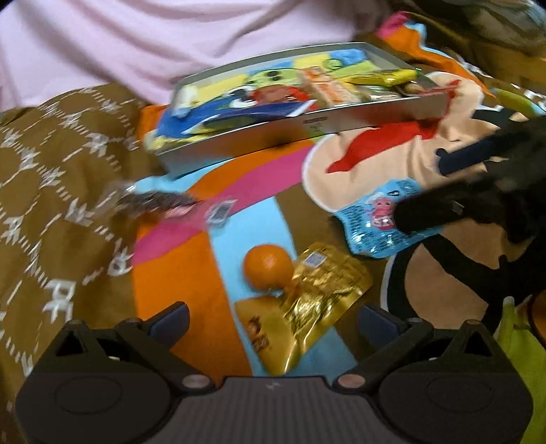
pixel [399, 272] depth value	0.183 m.
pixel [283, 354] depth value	0.144 m.
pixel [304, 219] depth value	0.220 m.
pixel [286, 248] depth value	0.206 m.
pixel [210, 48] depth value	0.407 m.
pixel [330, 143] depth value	0.268 m.
